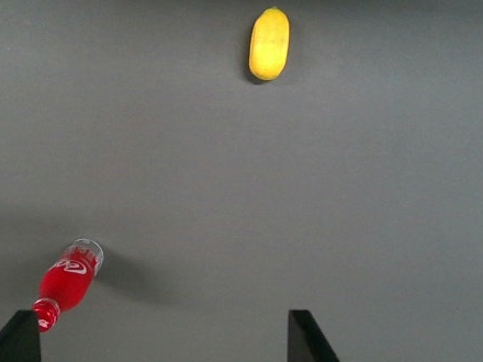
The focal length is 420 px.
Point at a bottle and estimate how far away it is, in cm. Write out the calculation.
Position in the image: (66, 282)
Edge pixels: (48, 270), (82, 298)
Apparent size = sqrt((82 - 48)**2 + (298 - 270)**2) = 44 px
Actual size ~ 5.1 cm
Depth = focal length * actual size / apparent size = 420 * 5.1 / 44 = 48.7 cm
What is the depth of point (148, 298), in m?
0.612
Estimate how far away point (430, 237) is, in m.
0.604
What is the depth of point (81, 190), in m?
0.587
